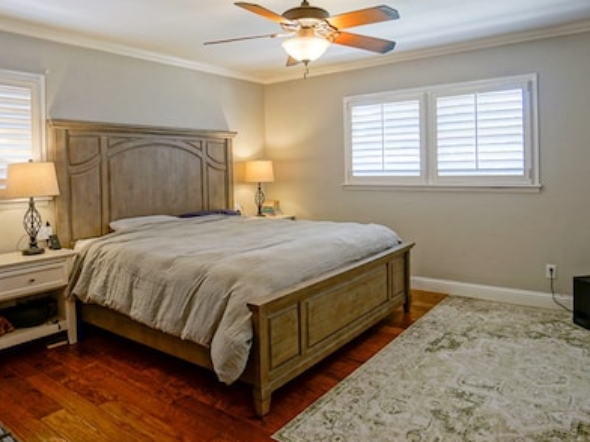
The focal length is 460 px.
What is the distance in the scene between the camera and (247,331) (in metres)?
2.55

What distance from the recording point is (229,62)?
16.8 ft

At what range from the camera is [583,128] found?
13.2 ft

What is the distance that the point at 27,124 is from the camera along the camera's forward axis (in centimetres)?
381

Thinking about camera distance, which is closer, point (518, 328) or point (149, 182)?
point (518, 328)

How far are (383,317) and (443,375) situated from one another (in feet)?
2.85

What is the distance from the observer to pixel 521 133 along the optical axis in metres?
4.27

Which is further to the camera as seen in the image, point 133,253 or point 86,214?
point 86,214

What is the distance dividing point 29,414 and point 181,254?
48.1 inches

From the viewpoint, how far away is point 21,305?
3.65m

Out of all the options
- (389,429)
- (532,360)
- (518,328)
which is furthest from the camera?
(518,328)

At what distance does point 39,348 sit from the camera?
12.2 feet

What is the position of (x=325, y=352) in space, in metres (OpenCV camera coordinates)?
(0.20, 0.86, 3.12)

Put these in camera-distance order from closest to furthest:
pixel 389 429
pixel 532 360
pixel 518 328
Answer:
pixel 389 429 < pixel 532 360 < pixel 518 328

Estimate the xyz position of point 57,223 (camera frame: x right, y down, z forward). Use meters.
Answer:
(-2.04, 0.01, 3.99)

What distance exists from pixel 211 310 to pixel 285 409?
71 centimetres

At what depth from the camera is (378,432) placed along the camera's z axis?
97.9 inches

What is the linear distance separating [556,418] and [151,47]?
4.42 metres

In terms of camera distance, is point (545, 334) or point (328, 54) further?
point (328, 54)

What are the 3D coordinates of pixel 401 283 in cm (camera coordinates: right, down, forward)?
(95, 55, 418)

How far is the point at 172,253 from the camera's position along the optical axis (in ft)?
10.5

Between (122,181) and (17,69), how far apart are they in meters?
1.28

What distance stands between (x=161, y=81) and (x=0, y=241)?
2195 millimetres
